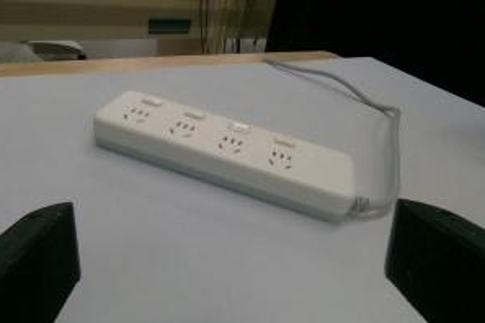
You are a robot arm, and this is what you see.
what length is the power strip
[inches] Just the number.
8.5

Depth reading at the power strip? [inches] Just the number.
10.9

